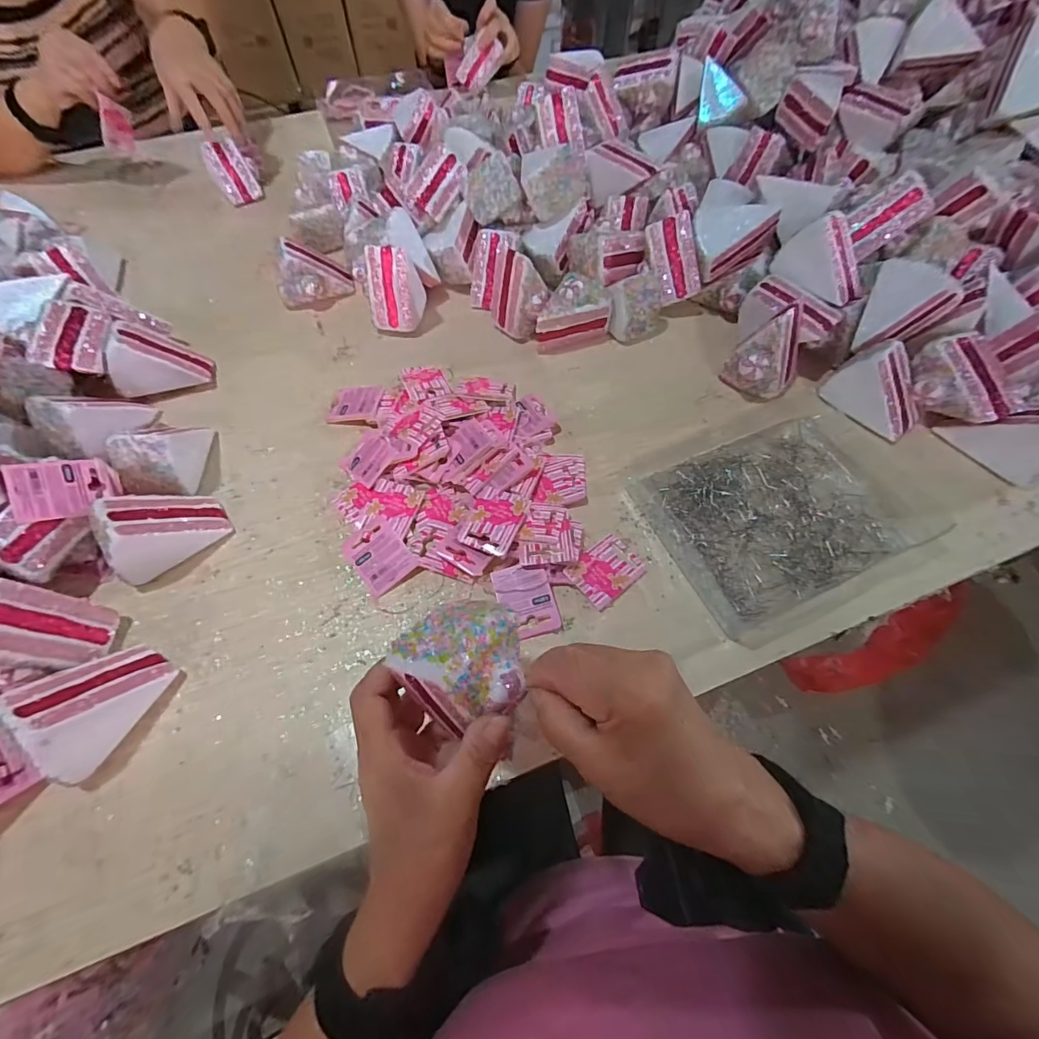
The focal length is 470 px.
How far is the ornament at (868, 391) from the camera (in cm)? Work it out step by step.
Edges: (833, 408), (903, 344)
True size: about 9.5 cm
Size in the image = sqrt((903 - 833)^2 + (408 - 344)^2) = 95 px
Distance from the camera = focal length * true size / size in the image = 470 * 9.5 / 95 = 47.0 cm
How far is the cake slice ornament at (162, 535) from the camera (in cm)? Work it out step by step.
Edges: (91, 528), (233, 528)
True size: about 12.1 cm
Size in the image = 233 - 91 = 142 px
Distance from the camera = focal length * true size / size in the image = 470 * 12.1 / 142 = 40.0 cm
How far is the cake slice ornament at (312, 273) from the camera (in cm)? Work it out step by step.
Edges: (277, 285), (355, 285)
True size: about 9.7 cm
Size in the image = 355 - 277 = 78 px
Distance from the camera = focal length * true size / size in the image = 470 * 9.7 / 78 = 58.4 cm
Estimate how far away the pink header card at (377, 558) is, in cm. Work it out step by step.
Edges: (360, 529), (400, 583)
True size: about 5.9 cm
Size in the image = sqrt((400 - 360)^2 + (583 - 529)^2) = 67 px
Distance from the camera = focal length * true size / size in the image = 470 * 5.9 / 67 = 41.4 cm
